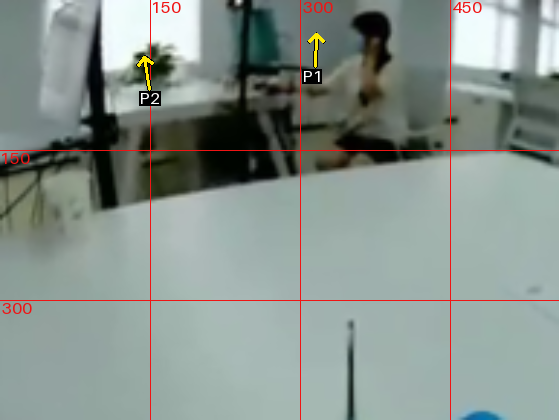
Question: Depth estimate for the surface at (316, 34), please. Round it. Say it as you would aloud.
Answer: fifteen feet

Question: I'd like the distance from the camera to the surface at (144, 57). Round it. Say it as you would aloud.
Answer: ten feet

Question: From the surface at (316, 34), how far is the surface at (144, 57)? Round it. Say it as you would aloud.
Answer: seven feet

